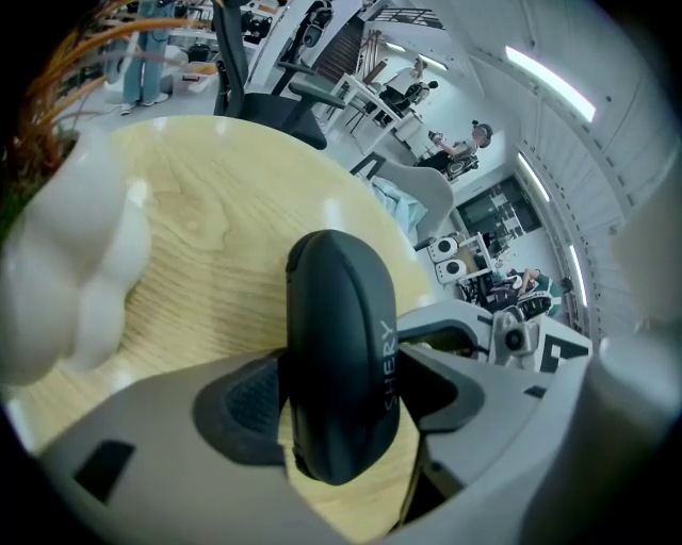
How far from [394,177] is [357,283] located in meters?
0.92

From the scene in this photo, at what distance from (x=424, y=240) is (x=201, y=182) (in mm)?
777

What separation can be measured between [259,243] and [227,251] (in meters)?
0.03

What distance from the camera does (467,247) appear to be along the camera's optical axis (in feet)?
6.58

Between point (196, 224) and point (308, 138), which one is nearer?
point (196, 224)

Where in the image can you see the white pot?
(58,267)

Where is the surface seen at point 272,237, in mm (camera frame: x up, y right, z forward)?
(26, -56, 122)

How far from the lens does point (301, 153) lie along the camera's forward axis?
0.18m

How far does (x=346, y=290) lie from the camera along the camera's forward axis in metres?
0.09

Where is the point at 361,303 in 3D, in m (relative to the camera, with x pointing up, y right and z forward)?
(-0.019, 0.012, 0.090)

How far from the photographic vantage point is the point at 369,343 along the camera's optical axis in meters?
0.08

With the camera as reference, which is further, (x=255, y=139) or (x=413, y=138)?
(x=413, y=138)

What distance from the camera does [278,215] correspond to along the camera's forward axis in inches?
5.20

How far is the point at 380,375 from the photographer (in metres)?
0.08

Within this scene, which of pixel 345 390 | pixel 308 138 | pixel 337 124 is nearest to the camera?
pixel 345 390

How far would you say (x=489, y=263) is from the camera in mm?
1711

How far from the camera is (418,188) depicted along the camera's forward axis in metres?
0.78

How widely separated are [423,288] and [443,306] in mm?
127
